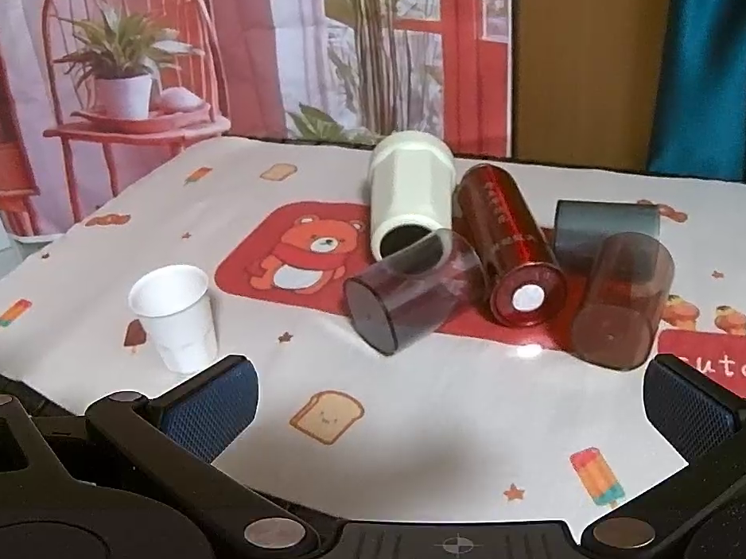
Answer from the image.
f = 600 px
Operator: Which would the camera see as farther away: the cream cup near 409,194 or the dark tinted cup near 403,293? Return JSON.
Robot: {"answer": "cream cup"}
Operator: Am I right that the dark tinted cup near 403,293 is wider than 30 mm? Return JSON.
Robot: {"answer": true}
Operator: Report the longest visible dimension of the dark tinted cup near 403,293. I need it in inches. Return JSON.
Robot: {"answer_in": 4.3}
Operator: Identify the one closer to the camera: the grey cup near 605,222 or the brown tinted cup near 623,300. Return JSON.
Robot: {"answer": "brown tinted cup"}
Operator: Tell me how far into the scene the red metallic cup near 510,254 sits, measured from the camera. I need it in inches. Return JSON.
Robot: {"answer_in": 17.8}
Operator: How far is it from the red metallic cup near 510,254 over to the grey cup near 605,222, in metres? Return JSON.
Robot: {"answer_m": 0.092}
